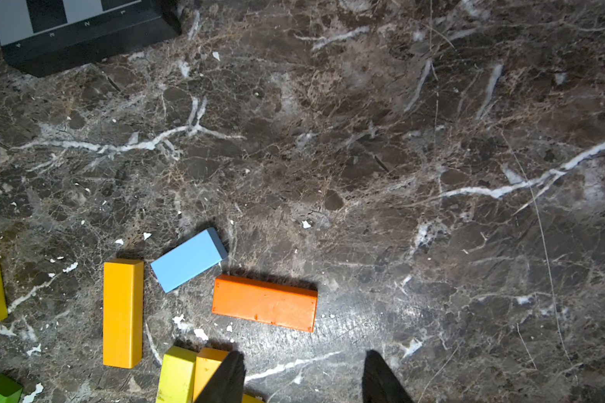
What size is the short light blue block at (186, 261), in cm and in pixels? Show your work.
Real size: about 6.3 cm
Edges: (157, 278), (221, 241)
Apparent size = sqrt((221 - 157)^2 + (278 - 241)^2) = 74 px
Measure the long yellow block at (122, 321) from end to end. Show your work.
Real size: about 9.2 cm
Edges: (122, 367), (124, 259)
Apparent size = sqrt((124 - 122)^2 + (367 - 259)^2) = 108 px
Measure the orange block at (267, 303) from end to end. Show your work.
Real size: about 8.7 cm
Edges: (213, 293), (315, 312)
Apparent size = sqrt((315 - 213)^2 + (312 - 293)^2) = 104 px
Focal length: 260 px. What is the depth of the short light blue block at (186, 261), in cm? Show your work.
Depth = focal length * real size / apparent size = 260 * 6.3 / 74 = 22.1 cm
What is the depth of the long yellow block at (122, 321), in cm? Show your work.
Depth = focal length * real size / apparent size = 260 * 9.2 / 108 = 22.1 cm
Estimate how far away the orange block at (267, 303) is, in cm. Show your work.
Depth = focal length * real size / apparent size = 260 * 8.7 / 104 = 21.8 cm
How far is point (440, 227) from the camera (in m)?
0.212
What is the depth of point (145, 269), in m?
0.241
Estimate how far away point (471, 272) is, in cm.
21.2
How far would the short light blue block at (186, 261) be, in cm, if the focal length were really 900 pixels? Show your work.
Depth = focal length * real size / apparent size = 900 * 6.3 / 74 = 76.6 cm
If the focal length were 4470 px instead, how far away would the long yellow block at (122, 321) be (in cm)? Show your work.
Depth = focal length * real size / apparent size = 4470 * 9.2 / 108 = 380.8 cm
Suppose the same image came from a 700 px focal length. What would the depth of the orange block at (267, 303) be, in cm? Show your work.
Depth = focal length * real size / apparent size = 700 * 8.7 / 104 = 58.6 cm
